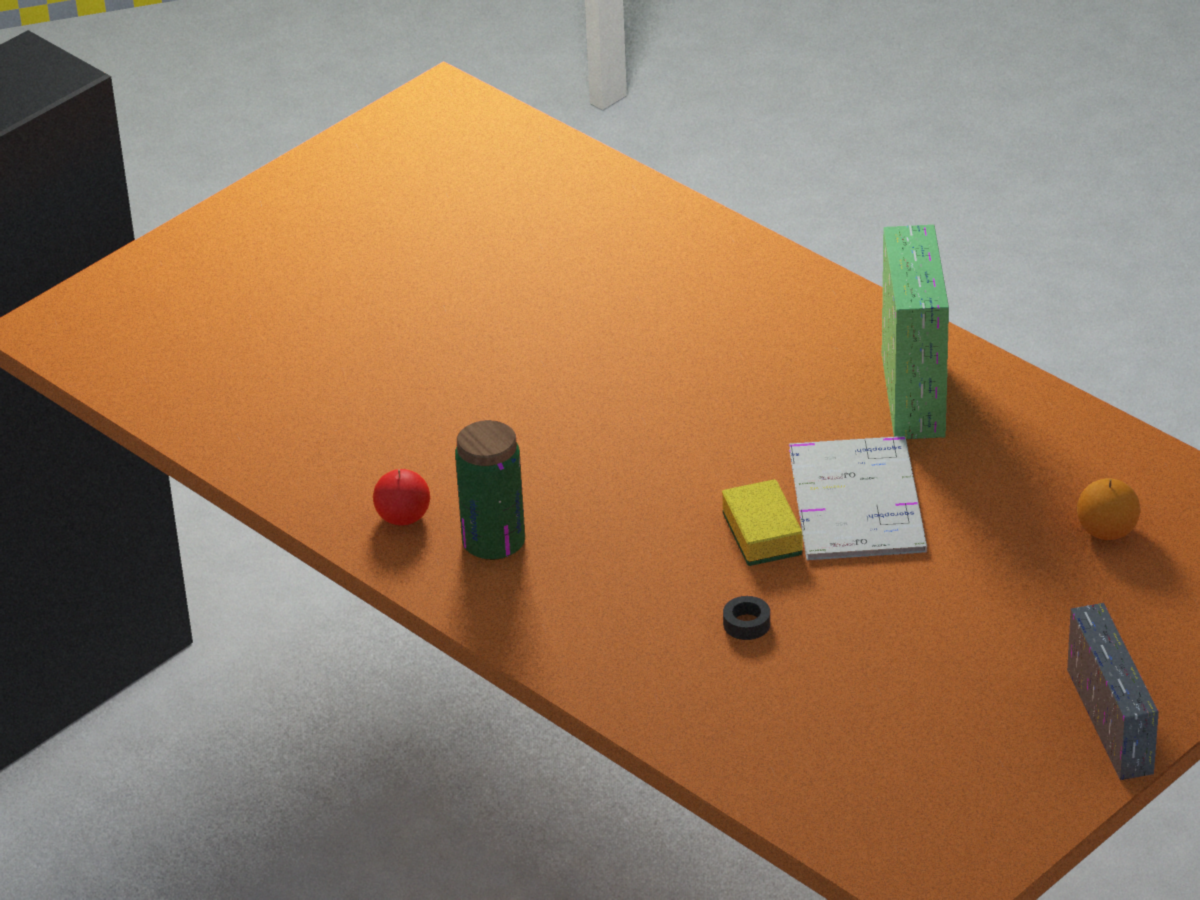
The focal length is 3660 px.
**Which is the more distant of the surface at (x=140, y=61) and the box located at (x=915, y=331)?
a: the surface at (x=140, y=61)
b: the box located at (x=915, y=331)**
a: the surface at (x=140, y=61)

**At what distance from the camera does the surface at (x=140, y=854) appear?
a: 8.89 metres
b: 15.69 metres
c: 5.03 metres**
c: 5.03 metres

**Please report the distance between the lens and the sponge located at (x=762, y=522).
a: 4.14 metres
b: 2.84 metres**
a: 4.14 metres

